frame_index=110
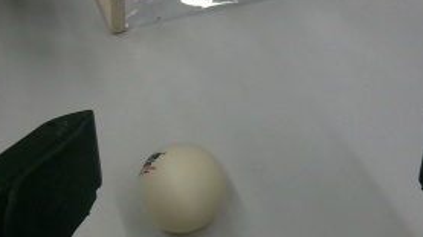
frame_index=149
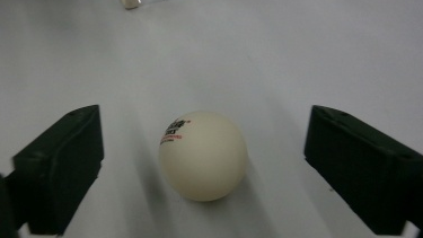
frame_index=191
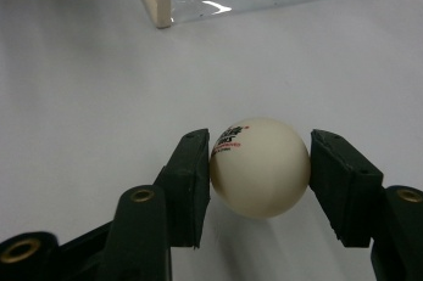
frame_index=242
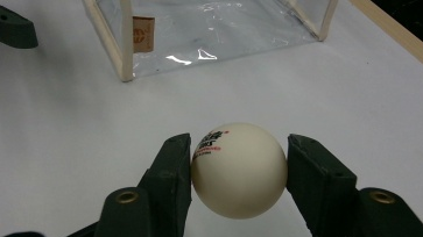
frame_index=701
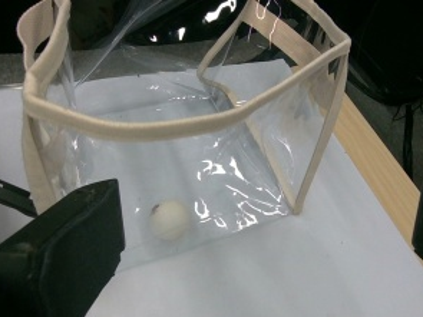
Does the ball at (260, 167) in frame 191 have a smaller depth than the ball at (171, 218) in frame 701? Yes.
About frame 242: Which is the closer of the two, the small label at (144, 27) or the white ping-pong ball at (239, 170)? white ping-pong ball
